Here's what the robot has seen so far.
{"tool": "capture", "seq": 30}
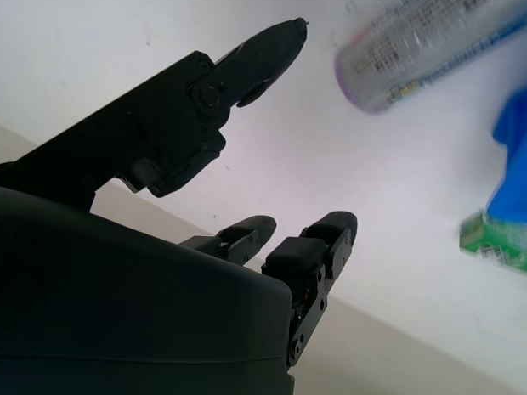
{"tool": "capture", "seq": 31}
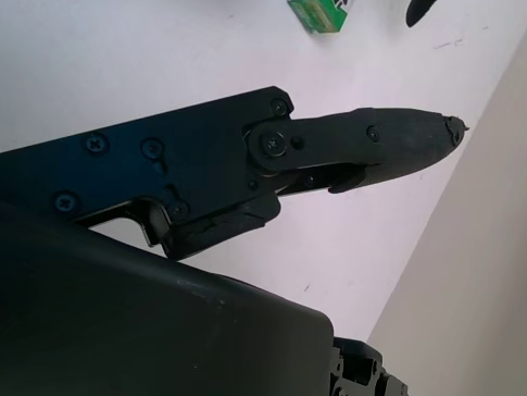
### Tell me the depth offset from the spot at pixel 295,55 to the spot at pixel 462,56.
approximately 8.2 inches

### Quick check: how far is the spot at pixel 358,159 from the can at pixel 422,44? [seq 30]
approximately 4.9 inches

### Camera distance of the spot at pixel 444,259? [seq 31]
approximately 22.8 inches

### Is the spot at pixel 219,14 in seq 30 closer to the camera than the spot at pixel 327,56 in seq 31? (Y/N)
Y

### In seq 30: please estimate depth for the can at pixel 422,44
approximately 8.1 inches

